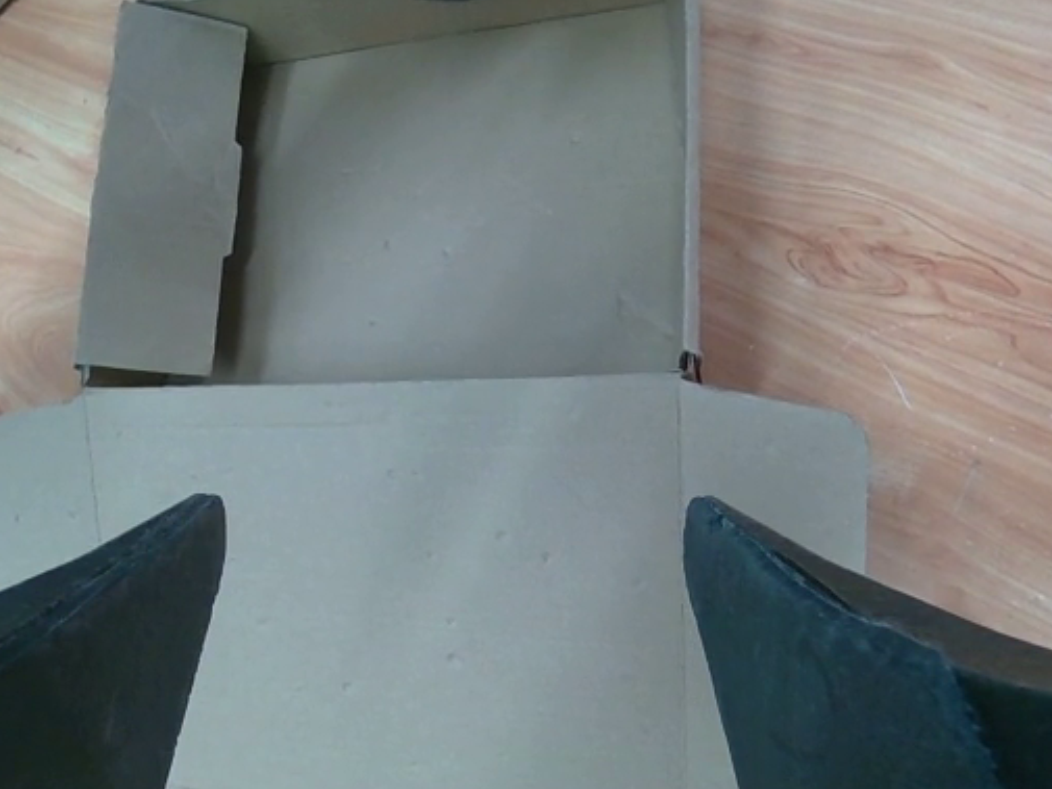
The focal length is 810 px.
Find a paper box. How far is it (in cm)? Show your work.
Location: (453, 438)
Endpoints: (23, 412), (828, 412)
Size in the image = 828 - 23 = 805 px
Actual size ≈ 33.2 cm
Distance from the camera = focal length · actual size / size in the image = 810 · 33.2 / 805 = 33.4 cm
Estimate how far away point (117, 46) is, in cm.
37.1
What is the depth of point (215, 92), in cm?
38.8
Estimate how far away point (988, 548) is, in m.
0.288
